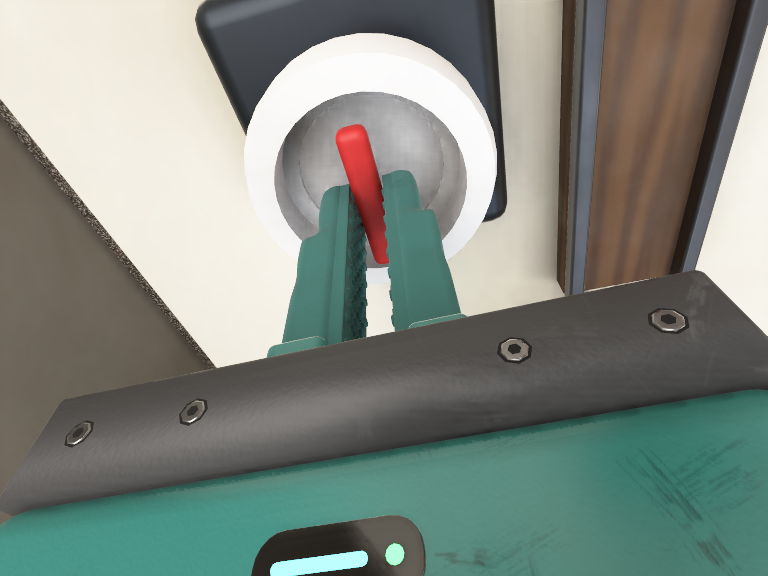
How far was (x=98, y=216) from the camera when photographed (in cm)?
27.9

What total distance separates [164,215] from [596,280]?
299 millimetres

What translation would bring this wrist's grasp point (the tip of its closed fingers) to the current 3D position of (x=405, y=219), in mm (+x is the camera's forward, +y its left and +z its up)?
(-34, -10, -11)

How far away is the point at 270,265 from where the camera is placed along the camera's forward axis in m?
0.306

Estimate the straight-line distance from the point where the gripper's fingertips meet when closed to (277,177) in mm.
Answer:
36

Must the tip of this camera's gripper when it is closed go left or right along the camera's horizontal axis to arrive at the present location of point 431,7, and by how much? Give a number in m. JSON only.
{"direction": "right", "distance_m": 0.022}

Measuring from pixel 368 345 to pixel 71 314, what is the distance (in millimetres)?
1242

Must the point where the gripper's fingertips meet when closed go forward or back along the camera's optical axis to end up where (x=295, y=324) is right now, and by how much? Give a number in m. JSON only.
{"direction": "back", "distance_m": 0.055}

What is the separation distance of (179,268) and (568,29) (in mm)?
284

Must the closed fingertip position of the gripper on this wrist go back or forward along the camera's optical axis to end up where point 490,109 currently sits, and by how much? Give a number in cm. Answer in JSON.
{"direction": "forward", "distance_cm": 3.7}

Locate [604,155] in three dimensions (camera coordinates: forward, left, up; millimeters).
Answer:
(236, -124, 75)

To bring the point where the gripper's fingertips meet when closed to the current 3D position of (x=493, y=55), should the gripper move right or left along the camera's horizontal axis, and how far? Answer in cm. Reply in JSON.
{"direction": "right", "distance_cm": 4.9}

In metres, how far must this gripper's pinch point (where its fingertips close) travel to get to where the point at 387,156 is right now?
0.024

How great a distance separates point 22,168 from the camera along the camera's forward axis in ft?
3.236

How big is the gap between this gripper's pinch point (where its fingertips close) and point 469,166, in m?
0.036

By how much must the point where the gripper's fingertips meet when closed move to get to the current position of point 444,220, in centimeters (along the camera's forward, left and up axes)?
(1.8, -2.8, -0.3)

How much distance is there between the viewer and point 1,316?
2.878ft

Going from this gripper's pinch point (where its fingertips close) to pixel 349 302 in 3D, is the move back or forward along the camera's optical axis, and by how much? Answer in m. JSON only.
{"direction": "back", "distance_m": 0.046}

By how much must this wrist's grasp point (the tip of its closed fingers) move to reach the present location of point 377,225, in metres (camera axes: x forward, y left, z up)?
(-0.003, -0.002, -0.008)

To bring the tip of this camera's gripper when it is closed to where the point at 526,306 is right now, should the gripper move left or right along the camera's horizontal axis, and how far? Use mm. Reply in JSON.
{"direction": "right", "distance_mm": 26}
